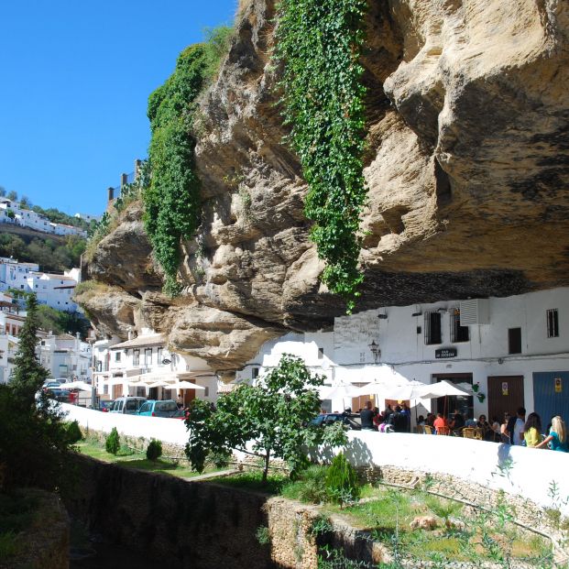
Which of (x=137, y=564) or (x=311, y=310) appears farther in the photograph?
(x=311, y=310)

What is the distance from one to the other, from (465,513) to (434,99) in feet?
22.4

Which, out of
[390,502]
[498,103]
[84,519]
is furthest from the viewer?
[84,519]

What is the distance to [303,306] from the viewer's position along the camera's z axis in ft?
70.5

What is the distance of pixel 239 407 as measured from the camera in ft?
54.1

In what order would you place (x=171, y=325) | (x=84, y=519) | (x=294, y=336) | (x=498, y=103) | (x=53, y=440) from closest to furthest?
(x=498, y=103) < (x=53, y=440) < (x=84, y=519) < (x=294, y=336) < (x=171, y=325)

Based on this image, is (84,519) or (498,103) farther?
(84,519)

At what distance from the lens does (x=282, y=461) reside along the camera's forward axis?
54.3 ft

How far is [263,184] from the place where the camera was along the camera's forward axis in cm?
1980

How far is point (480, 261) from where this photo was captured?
50.4 ft

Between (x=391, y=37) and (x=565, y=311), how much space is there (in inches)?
318

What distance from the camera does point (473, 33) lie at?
915 cm

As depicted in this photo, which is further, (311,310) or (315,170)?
(311,310)

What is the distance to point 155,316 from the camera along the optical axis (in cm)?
3359

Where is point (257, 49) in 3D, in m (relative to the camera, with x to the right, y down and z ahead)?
(-0.64, -5.68, 16.45)

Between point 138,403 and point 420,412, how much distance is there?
15.1 m

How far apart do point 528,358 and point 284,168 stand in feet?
26.7

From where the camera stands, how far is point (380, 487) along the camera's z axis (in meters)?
14.0

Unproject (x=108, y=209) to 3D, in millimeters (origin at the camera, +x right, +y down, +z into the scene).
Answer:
(-9883, -4221, 38344)

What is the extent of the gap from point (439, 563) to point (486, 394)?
1274 centimetres

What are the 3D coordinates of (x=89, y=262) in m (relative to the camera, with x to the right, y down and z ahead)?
(-10.71, -1.21, 37.47)

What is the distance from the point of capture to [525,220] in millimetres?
12422

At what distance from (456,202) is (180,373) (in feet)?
73.2
